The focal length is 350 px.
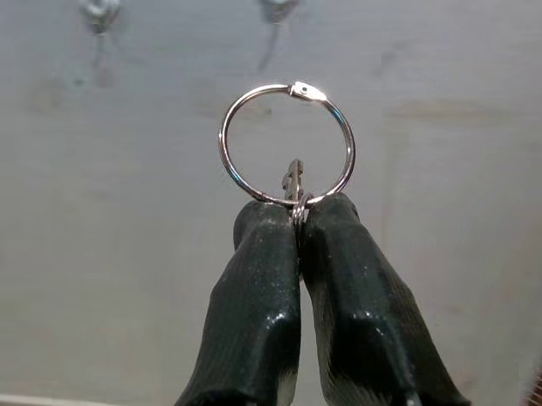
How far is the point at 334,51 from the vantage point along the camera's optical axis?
462 mm

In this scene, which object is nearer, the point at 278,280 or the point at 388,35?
the point at 278,280

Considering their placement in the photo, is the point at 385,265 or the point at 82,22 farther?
the point at 82,22

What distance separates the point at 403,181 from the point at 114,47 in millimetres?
462

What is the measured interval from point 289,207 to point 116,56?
50.2 cm

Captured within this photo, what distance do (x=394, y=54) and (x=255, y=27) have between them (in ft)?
0.615

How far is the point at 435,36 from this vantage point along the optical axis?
0.445m

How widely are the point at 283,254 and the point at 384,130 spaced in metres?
0.474

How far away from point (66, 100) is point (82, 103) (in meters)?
0.026

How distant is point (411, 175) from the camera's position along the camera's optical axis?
20.63 inches

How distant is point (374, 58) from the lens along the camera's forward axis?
0.462m

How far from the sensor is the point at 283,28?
455 millimetres

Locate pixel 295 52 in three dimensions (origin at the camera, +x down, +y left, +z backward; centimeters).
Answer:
(-20.2, -3.2, -46.6)

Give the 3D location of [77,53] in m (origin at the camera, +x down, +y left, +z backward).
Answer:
(-0.215, 0.278, -0.497)

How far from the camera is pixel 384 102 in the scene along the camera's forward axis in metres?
0.484

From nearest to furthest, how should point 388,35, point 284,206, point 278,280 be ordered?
point 278,280
point 284,206
point 388,35

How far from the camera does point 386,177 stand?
20.77 inches

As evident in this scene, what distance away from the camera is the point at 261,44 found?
46.5 cm

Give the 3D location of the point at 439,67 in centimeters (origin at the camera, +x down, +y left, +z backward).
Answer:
(-18.0, -22.3, -46.0)

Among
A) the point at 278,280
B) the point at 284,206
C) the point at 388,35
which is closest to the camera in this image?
the point at 278,280

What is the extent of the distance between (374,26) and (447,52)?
0.336 feet

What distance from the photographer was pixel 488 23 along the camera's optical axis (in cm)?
43.4

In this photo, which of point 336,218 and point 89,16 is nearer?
point 336,218
